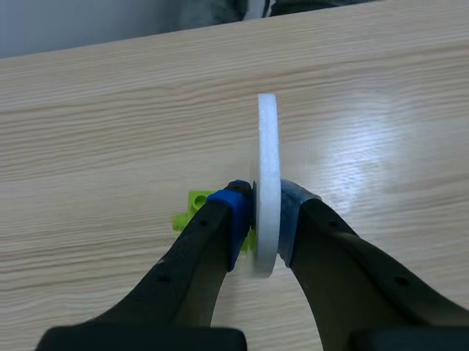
length of the white disc ... 8.2cm.
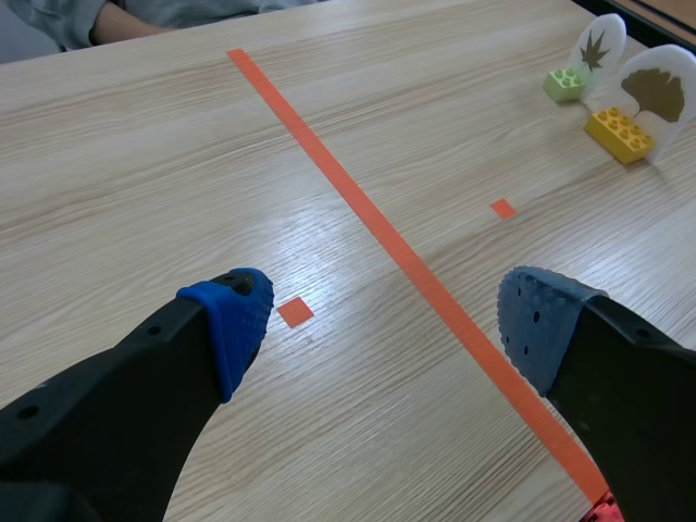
length of the yellow brick located at <619, 133> ... 6.7cm.
